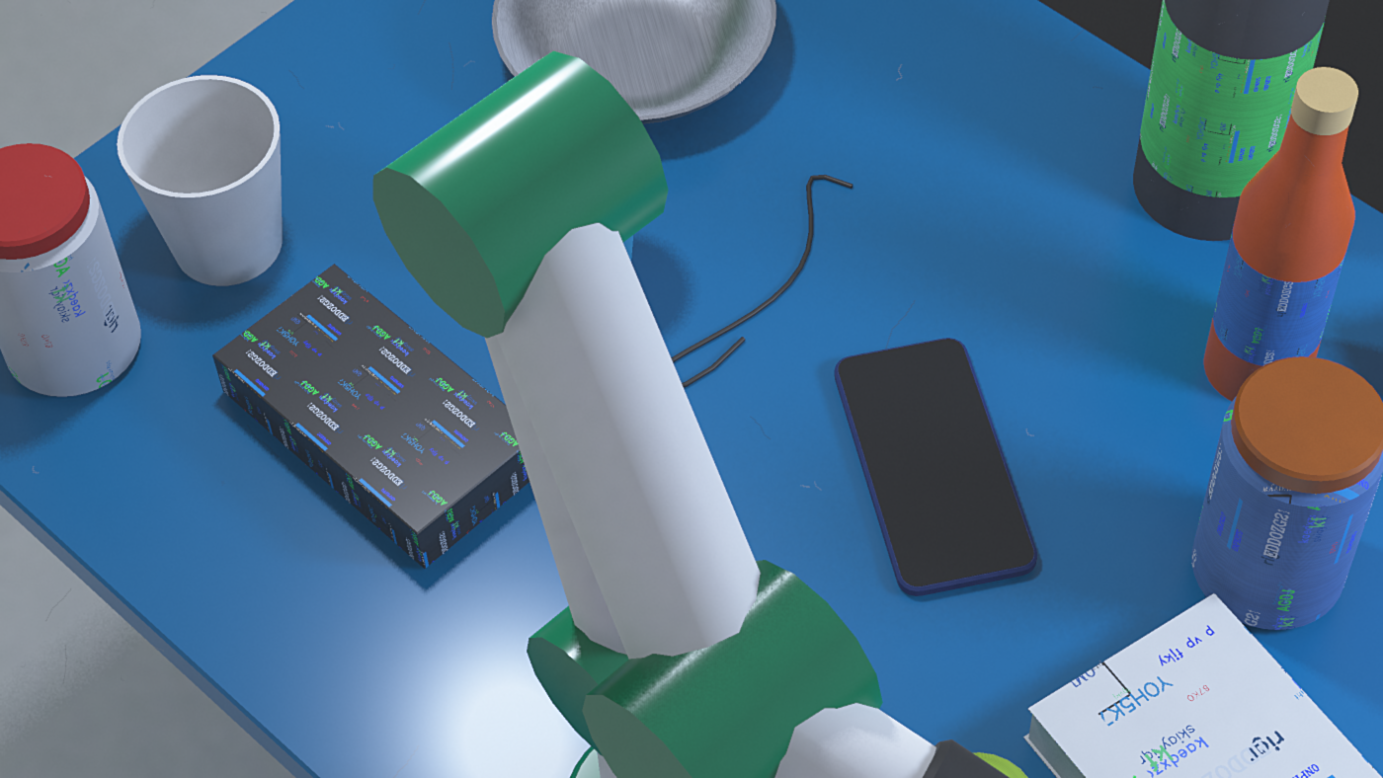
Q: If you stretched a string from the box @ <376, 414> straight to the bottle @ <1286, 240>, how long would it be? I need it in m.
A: 0.49 metres
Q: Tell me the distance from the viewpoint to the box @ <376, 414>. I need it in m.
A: 1.41 metres
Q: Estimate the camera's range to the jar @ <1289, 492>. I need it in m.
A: 1.26 metres
